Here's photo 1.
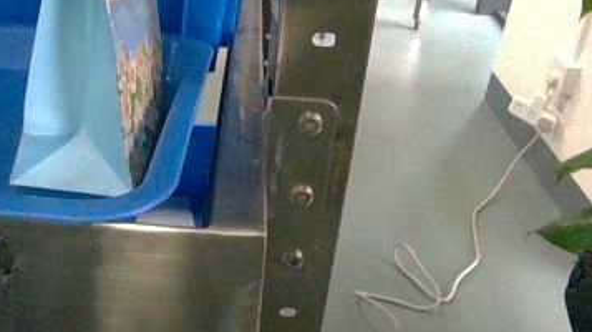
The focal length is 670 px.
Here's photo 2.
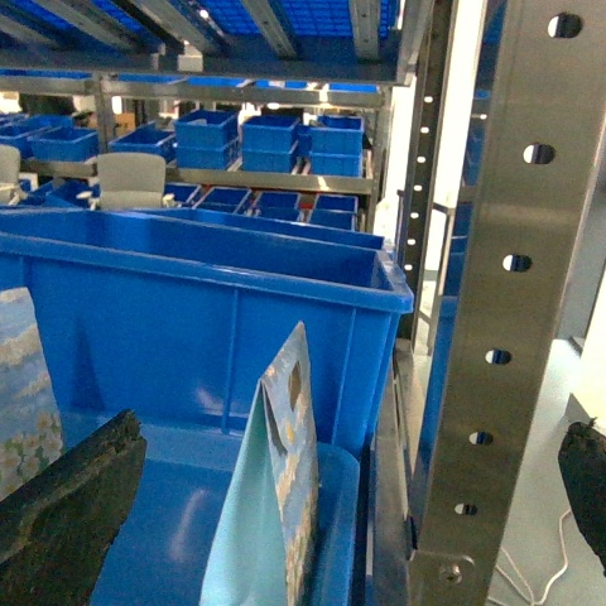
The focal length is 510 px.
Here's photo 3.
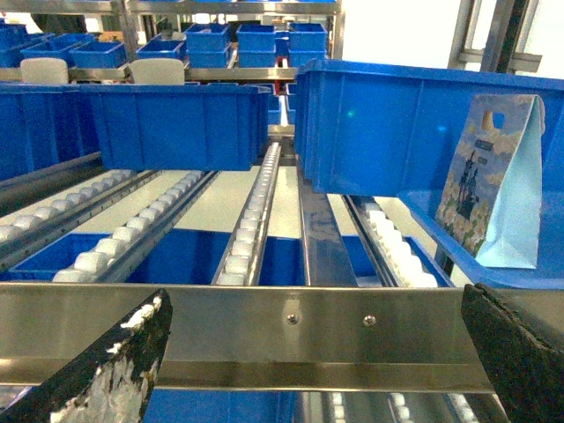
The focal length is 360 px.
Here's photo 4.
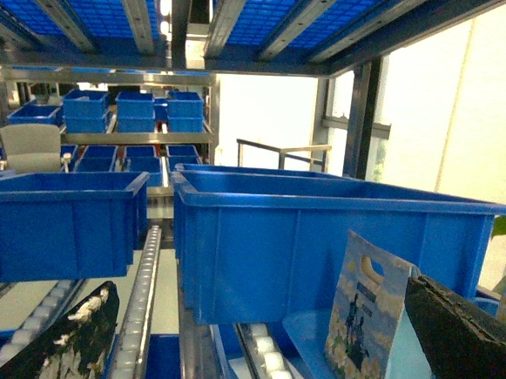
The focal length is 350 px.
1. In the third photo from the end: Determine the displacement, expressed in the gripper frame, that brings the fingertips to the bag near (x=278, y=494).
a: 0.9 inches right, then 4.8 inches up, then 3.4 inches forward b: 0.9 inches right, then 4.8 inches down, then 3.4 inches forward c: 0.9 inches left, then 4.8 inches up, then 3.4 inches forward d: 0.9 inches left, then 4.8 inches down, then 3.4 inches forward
d
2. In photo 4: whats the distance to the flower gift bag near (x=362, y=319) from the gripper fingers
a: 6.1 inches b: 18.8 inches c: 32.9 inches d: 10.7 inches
d
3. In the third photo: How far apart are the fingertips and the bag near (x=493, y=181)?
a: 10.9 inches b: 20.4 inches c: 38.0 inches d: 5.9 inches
a
